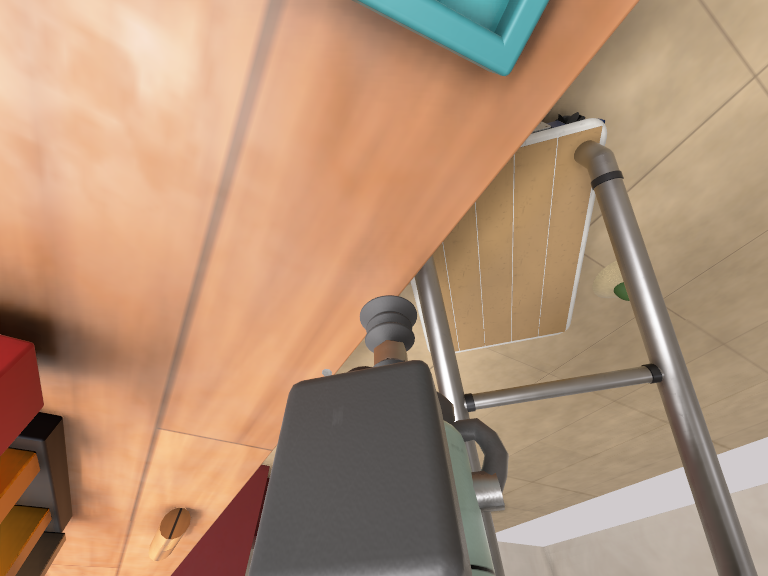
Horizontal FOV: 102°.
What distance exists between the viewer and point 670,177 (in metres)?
0.916

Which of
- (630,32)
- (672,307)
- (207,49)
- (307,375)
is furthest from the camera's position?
(672,307)

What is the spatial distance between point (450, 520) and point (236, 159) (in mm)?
137

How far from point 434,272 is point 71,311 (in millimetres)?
590

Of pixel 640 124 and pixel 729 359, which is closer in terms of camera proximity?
pixel 640 124

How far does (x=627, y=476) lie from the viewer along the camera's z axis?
8.219ft

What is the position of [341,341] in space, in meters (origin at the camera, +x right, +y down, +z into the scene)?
(-0.027, 0.034, 0.200)

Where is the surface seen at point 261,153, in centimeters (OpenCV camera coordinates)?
(-4.9, -5.4, 12.5)

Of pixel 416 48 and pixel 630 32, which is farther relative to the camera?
pixel 630 32

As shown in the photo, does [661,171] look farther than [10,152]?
Yes

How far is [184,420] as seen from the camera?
0.257 m

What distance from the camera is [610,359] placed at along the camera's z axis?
4.865 ft

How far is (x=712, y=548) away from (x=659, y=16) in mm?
1069

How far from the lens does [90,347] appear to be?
196 millimetres

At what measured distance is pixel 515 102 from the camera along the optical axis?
11.7 centimetres

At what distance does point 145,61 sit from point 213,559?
2370mm

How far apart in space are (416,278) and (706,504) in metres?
0.664

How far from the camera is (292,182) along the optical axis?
0.133 m

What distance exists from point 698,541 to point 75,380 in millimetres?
4802

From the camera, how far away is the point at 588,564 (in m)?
3.595

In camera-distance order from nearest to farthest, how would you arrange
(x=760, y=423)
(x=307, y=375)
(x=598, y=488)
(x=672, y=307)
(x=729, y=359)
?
(x=307, y=375), (x=672, y=307), (x=729, y=359), (x=760, y=423), (x=598, y=488)

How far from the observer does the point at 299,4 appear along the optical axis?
0.319ft

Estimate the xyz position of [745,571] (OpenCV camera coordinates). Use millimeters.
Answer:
(613, 480, 527)
